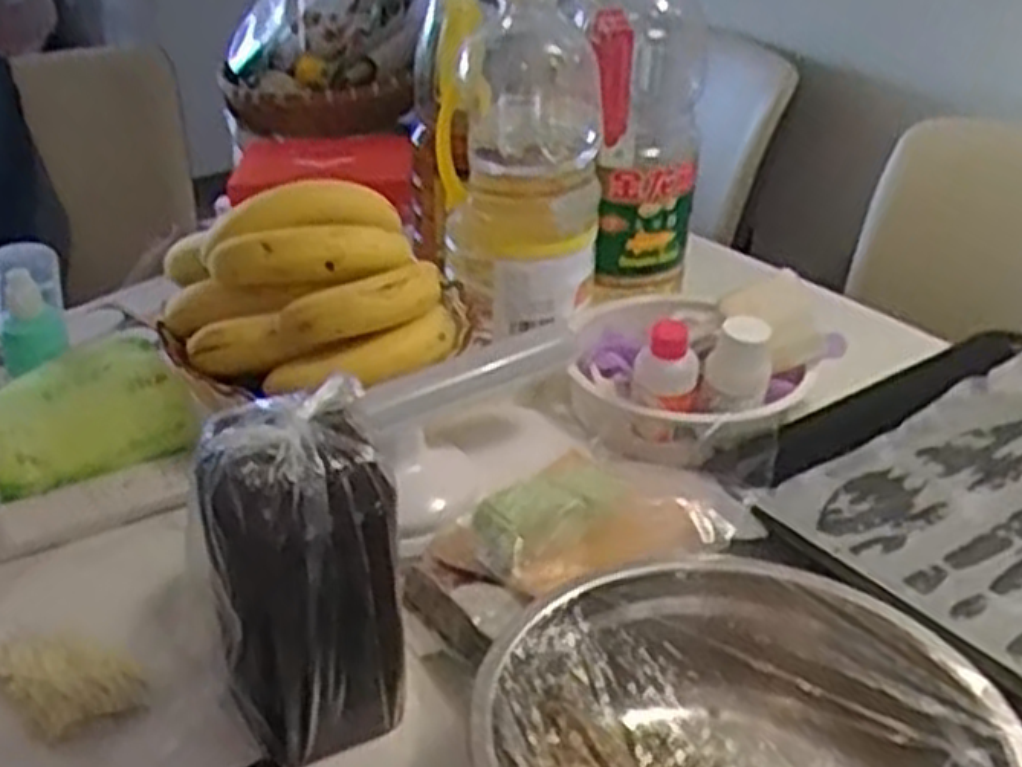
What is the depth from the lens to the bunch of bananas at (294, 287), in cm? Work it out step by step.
Edges: (159, 322), (463, 322)
Physical span across the line of sight ≈ 17.9 cm
Span in pixels = 463 − 159 = 304 px
Focal length ≈ 1120 px
Distance from the camera = focal length × physical span / span in pixels = 1120 × 17.9 / 304 = 65.9 cm
